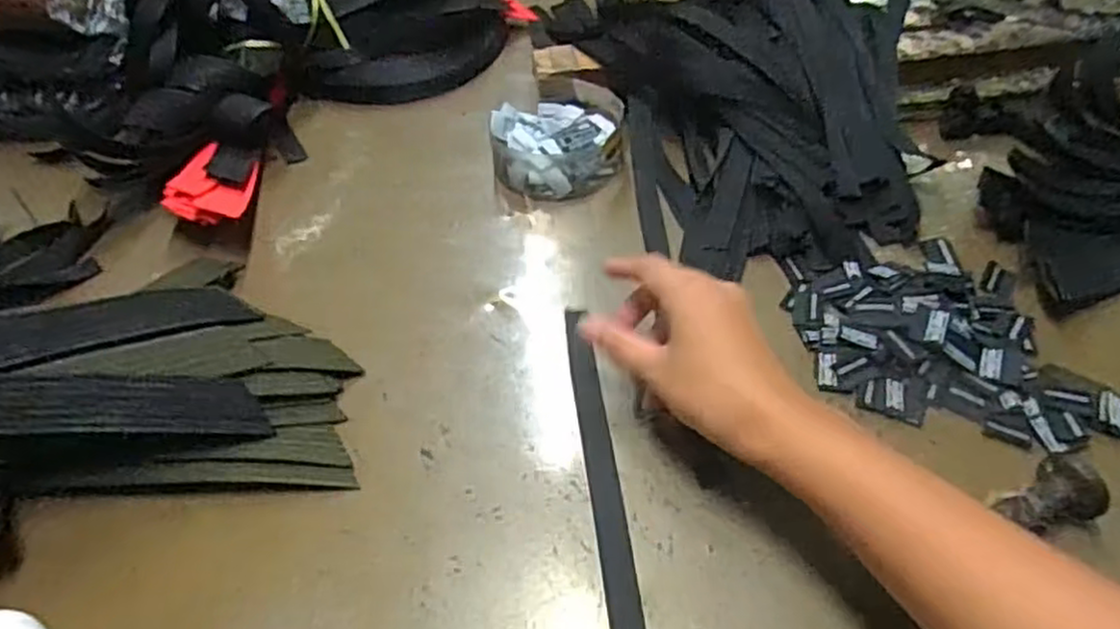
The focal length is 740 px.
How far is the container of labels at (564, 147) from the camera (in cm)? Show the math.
Opposite edges: (489, 139), (621, 139)
Actual size: about 9.9 cm
Size in pixels = 621 - 489 = 132 px
Distance from the camera = focal length * actual size / size in pixels = 740 * 9.9 / 132 = 55.5 cm
